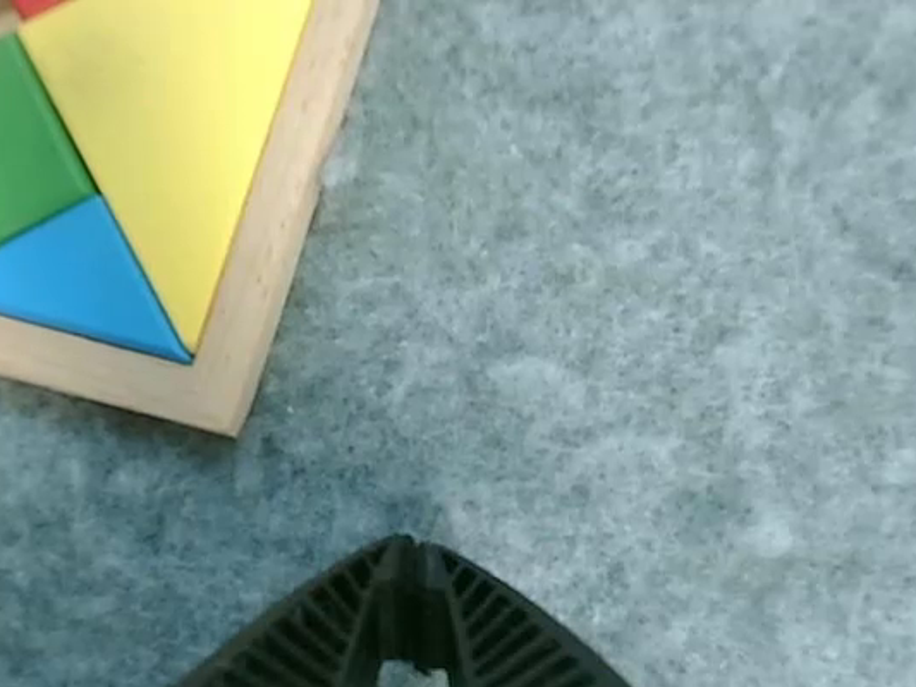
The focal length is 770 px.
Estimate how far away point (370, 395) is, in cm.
13.5
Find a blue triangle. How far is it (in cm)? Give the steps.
Location: (69, 275)
Edges: (57, 328), (92, 198)
Apparent size = √((92 - 57)² + (328 - 198)²) = 135 px
True size ≈ 2.2 cm
Depth = focal length × true size / apparent size = 770 × 2.2 / 135 = 12.5 cm
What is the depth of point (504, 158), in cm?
14.2
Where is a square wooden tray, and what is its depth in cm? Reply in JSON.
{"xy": [210, 394], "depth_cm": 12.7}
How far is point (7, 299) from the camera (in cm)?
12.7
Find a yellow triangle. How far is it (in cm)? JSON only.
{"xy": [164, 86], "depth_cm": 13.3}
